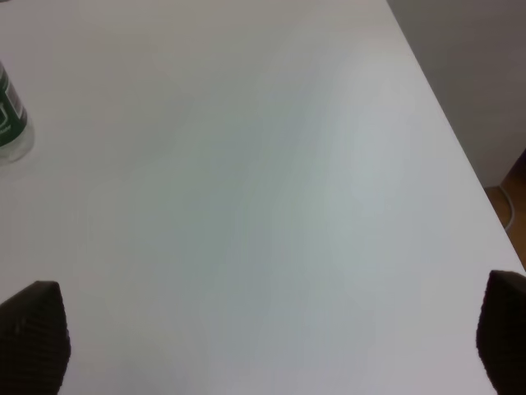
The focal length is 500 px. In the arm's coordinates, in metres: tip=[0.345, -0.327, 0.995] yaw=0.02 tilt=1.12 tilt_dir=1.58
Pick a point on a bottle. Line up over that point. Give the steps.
Bottle: at (17, 132)
Where the gripper would land: below the image
Offset right in the image ≈ -0.188 m
Offset up in the image ≈ 0.257 m
Image right, in the arm's axes = (cos(yaw), sin(yaw)) = (cos(0.02), sin(0.02)) = (1.000, 0.020)
Image up, in the arm's axes = (-sin(yaw), cos(yaw)) = (-0.020, 1.000)
Move = offset right · image right + offset up · image up = -0.188 · (1.000, 0.020) + 0.257 · (-0.020, 1.000) = (-0.193, 0.253) m
Goal = tip + move = (0.345, -0.327) + (-0.193, 0.253) = (0.152, -0.074) m
Length of the move = √((-0.193)² + 0.253²) = 0.318 m
Lined up before moving (within 0.02 m)? 0.318 ≥ 0.02, so no
